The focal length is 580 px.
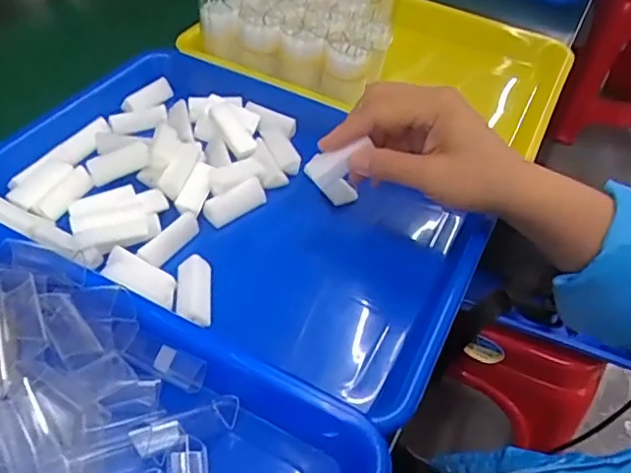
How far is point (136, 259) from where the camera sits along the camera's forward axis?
0.357 metres

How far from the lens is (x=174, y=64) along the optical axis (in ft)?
1.699

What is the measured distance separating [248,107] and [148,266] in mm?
187

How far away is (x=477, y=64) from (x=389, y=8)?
0.121 metres

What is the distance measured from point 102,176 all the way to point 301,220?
150 mm

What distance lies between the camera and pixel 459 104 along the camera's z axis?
0.359 metres

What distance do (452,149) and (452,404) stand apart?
0.766m

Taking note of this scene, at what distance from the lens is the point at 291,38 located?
495 mm

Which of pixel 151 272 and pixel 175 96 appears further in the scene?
pixel 175 96

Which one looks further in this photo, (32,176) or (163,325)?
(32,176)

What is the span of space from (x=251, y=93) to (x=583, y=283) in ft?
0.968

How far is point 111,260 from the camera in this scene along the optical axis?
362 mm

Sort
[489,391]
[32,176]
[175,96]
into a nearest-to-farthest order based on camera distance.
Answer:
[32,176]
[175,96]
[489,391]

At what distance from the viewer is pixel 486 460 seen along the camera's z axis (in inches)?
15.61

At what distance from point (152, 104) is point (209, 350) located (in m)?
0.259

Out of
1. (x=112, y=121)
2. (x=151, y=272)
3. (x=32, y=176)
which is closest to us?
(x=151, y=272)

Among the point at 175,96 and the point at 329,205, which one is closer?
the point at 329,205

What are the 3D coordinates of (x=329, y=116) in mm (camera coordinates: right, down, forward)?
(11, -98, 474)

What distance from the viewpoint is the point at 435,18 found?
2.023 feet

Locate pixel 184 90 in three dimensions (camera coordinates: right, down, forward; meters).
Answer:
(-0.116, -0.128, 0.508)

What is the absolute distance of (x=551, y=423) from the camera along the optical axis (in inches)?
30.15

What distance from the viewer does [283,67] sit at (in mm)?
510

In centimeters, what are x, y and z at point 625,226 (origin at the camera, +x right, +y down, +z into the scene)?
(18.6, -0.6, 35.4)
